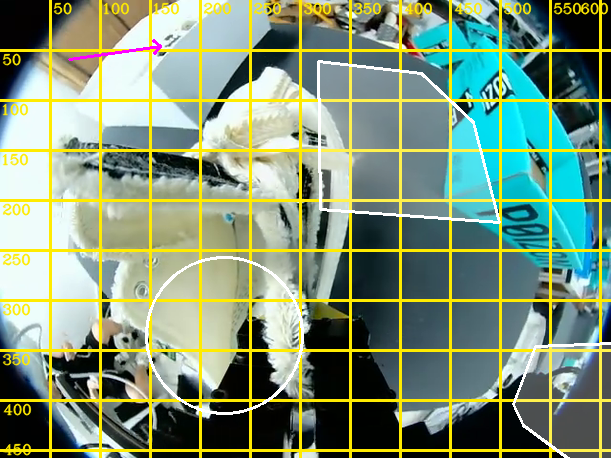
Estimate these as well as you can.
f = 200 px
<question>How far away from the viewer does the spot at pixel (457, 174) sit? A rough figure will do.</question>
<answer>Around 21 centimeters.</answer>
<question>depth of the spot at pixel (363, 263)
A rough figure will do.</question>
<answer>24 centimeters or so.</answer>
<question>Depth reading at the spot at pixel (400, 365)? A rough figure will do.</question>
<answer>Maybe 23 centimeters.</answer>
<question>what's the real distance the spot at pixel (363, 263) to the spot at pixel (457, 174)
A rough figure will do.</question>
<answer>It's about 18 centimeters.</answer>
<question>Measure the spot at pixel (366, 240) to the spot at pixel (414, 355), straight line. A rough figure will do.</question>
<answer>Roughly 20 centimeters.</answer>
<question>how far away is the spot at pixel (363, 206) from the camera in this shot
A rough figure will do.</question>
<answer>25 centimeters.</answer>
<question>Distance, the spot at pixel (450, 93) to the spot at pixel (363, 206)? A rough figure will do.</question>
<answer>About 30 centimeters.</answer>
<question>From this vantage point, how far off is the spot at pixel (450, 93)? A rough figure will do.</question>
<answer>Approximately 24 centimeters.</answer>
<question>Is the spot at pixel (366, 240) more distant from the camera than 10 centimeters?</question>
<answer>Yes.</answer>
